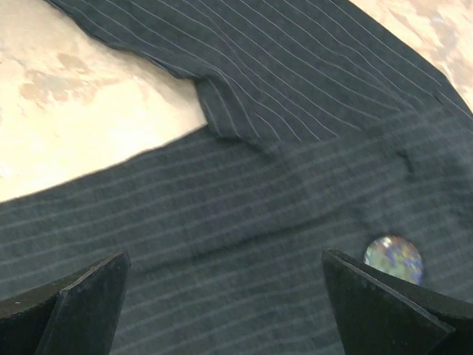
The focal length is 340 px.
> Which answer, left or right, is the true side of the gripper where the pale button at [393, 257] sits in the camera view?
right
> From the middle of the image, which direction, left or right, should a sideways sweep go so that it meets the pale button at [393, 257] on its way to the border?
right
